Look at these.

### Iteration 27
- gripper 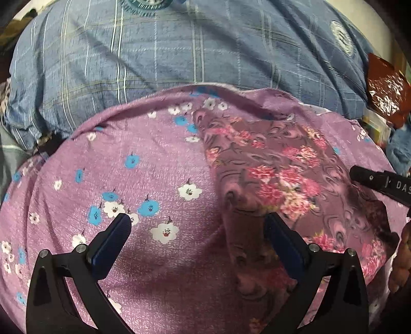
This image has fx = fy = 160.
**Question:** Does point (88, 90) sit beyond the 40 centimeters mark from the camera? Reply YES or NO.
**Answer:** NO.

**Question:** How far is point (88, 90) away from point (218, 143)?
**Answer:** About 27.0 centimeters.

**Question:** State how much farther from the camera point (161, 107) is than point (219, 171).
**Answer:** About 10.6 centimeters.

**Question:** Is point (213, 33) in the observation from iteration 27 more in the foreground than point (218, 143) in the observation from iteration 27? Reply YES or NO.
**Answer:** NO.

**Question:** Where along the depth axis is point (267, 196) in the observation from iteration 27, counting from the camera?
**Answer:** About 12.4 centimeters.


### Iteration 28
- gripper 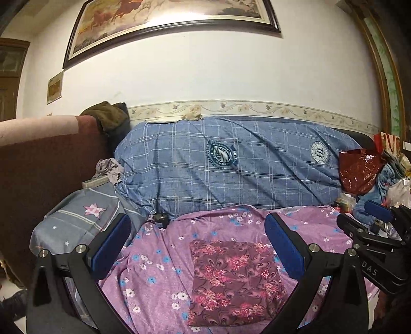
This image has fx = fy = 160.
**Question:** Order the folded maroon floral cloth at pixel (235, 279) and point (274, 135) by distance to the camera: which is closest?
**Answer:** The folded maroon floral cloth at pixel (235, 279).

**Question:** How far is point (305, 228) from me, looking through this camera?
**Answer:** About 48.8 centimeters.

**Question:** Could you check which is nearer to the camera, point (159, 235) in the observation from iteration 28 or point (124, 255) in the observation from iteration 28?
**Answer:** Point (124, 255) in the observation from iteration 28.

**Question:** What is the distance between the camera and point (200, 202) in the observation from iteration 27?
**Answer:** About 16.3 centimeters.

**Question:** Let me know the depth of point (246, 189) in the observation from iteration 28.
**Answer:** About 67.0 centimeters.

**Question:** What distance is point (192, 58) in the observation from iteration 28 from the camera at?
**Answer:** About 84.6 centimeters.

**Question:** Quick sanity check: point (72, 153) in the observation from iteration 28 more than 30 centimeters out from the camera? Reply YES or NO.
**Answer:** YES.

